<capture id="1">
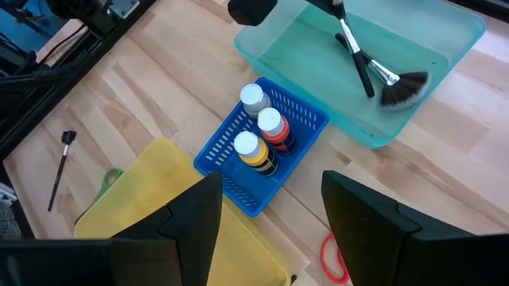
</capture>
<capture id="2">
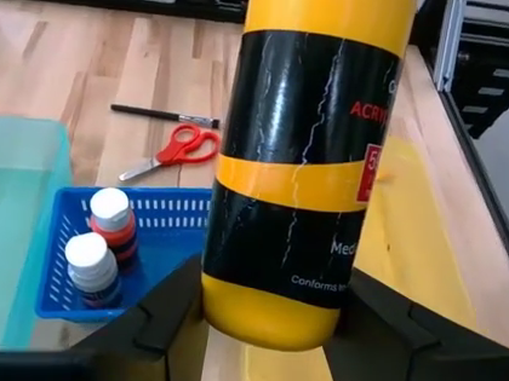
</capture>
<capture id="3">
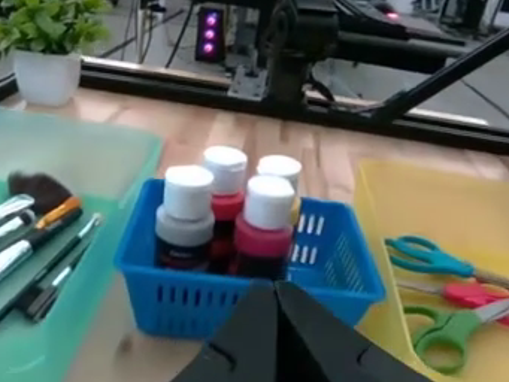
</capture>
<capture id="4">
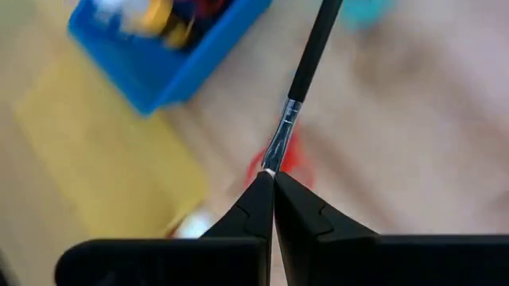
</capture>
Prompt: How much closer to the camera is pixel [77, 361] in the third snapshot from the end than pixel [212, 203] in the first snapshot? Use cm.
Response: 5.2 centimeters.

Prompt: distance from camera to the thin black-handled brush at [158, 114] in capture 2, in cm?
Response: 46.9 centimeters.

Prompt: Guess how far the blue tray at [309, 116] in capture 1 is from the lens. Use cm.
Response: 34.0 centimeters.

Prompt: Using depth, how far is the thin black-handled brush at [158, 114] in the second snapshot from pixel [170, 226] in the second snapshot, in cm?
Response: 16.0 centimeters.

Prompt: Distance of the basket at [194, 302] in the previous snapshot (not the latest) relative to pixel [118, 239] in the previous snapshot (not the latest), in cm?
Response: 7.4 centimeters.

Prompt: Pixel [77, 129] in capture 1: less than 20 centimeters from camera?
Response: No.

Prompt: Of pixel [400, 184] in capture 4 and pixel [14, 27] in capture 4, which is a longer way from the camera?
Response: Pixel [14, 27] in capture 4.

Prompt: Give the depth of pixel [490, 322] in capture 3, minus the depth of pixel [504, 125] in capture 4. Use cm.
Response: 17.7 centimeters.

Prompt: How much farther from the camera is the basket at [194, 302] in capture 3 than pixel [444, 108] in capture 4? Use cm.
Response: 7.9 centimeters.

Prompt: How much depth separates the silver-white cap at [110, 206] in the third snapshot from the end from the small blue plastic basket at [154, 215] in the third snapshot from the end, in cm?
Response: 8.8 centimeters.

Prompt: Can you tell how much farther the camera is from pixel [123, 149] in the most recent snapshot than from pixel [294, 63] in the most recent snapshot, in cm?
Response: 5.4 centimeters.

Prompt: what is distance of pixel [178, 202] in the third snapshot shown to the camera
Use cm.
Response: 25.9 centimeters.

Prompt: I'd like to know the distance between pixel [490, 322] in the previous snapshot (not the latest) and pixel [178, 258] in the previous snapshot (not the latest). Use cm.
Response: 24.1 centimeters.

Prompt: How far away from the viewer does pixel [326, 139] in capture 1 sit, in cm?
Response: 35.9 centimeters.

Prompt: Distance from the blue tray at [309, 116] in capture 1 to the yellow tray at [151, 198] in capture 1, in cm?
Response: 27.4 centimeters.

